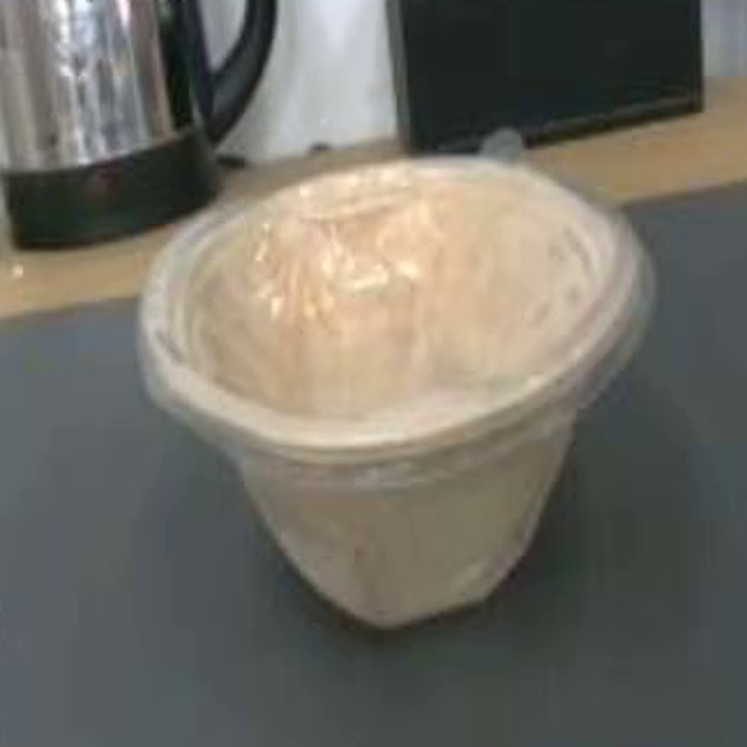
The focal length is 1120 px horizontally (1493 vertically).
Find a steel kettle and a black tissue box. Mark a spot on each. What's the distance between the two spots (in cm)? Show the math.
Steel kettle: at (114, 102), depth ≈ 71.3 cm
Black tissue box: at (559, 40), depth ≈ 72.5 cm
Gap in the image plane ≈ 29.0 cm
Depth gap = 72.5 − 71.3 = 1.2 cm
Straight-line distance = √(gap in the image plane² + depth gap²) = √(29.0² + 1.2²) = 29.0 cm
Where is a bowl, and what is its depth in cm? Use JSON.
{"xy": [390, 340], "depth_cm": 40.4}
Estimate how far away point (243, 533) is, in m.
0.369
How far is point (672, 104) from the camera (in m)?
0.744
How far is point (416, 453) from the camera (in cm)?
24.8
